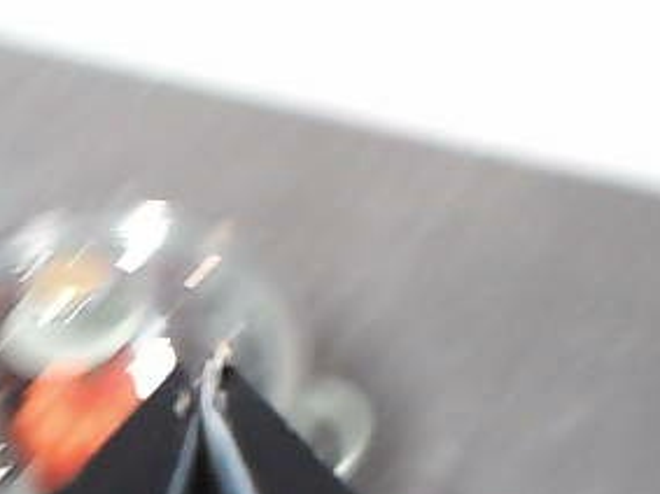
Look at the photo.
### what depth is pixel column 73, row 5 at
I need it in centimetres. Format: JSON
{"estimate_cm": 106}

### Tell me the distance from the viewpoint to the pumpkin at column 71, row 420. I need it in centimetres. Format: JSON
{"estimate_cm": 56}

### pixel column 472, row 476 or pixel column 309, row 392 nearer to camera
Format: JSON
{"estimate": "pixel column 309, row 392"}

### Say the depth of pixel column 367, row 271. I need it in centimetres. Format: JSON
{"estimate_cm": 82}

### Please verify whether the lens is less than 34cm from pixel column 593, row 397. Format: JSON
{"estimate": false}

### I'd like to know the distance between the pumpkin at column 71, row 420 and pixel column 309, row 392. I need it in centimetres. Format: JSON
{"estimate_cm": 13}

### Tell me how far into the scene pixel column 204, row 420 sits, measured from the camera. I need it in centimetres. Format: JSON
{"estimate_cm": 11}

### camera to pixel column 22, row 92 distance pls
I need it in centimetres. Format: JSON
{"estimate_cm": 101}

